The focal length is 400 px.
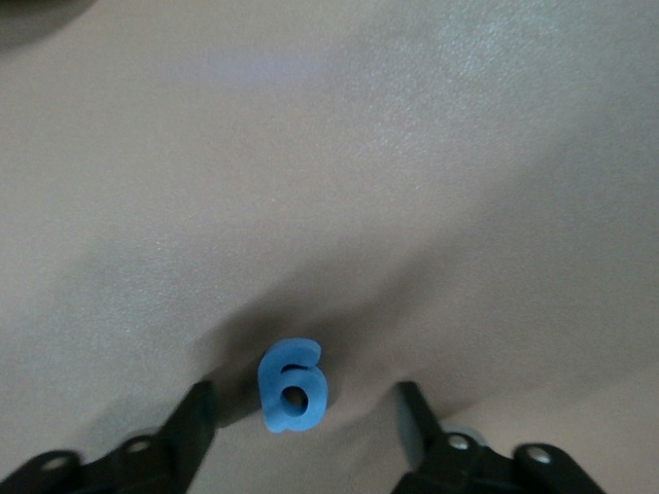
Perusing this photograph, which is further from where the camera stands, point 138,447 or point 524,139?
point 524,139

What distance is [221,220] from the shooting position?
0.141 metres

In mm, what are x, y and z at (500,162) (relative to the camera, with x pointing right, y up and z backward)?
(57, 29, -135)

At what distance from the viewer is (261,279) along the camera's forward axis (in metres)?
0.144

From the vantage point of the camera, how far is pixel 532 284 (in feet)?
0.461

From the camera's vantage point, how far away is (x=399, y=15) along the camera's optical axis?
12.9 cm

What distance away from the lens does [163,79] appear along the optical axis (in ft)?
0.441

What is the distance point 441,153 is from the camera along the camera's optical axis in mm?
135

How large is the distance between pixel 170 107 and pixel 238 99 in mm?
24

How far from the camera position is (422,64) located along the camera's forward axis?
13.1 cm

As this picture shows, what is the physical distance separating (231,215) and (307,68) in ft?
0.185

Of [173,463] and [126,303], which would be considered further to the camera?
[126,303]

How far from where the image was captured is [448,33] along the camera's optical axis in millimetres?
129

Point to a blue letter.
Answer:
(293,386)

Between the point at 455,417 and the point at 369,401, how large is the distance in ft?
0.109

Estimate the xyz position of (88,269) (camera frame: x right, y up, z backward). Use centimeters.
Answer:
(-9.0, -0.8, -14.6)

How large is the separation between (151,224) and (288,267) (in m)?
0.051
